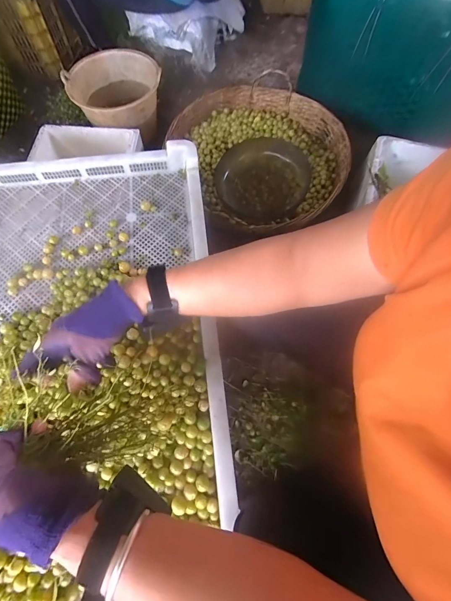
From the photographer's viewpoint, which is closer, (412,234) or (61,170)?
(412,234)

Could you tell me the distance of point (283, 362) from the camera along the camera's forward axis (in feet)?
2.640

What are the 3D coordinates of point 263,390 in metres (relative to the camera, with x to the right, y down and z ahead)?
(0.093, 0.231, 0.790)

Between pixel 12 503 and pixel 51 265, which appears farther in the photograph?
pixel 51 265

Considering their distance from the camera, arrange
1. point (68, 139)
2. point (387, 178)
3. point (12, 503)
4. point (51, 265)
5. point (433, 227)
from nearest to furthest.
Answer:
point (433, 227), point (12, 503), point (51, 265), point (387, 178), point (68, 139)

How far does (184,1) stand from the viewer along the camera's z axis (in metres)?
1.154

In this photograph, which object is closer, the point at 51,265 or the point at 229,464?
the point at 229,464

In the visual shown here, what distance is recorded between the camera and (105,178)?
2.035 ft

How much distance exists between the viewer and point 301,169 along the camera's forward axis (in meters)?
0.793

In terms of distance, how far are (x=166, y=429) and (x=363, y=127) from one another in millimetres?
1162

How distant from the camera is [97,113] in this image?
88.3cm

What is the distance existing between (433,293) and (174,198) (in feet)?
1.680

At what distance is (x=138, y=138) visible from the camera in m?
0.890

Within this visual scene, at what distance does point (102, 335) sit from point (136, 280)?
0.233 ft

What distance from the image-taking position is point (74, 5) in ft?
3.289

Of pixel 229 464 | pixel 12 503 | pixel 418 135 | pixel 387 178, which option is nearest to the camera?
pixel 12 503

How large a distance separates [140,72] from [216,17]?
480mm

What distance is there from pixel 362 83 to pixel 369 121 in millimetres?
168

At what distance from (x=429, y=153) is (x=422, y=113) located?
0.599ft

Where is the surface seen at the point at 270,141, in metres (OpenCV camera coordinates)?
(0.119, -0.432, 0.780)

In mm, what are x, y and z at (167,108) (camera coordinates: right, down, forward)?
(-252, -823, 1198)

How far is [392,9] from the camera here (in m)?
0.668

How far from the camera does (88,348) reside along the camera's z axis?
31.4 centimetres
